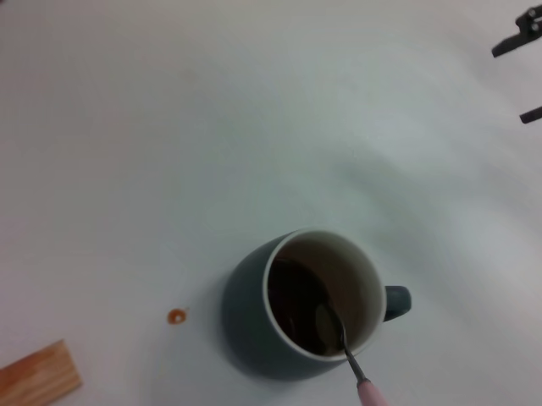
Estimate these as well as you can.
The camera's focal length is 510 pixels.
Input: How far does pixel (417, 179) sit from the small brown drop at (176, 316), in cm?
Output: 24.7cm.
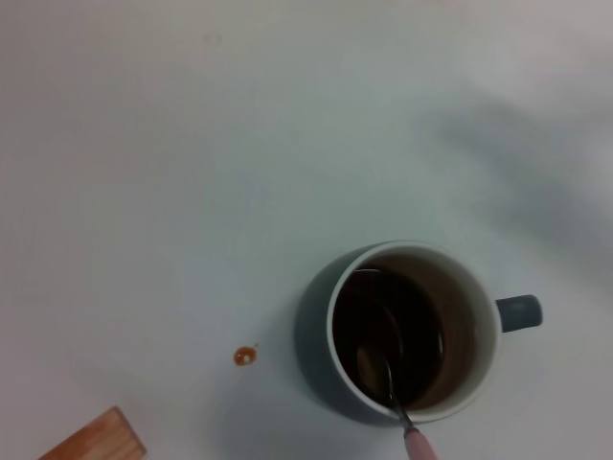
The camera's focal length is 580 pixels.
Input: How far does the white bench at (192, 172) sit from the spoon at (404, 418), in cm?
Output: 18.6cm.
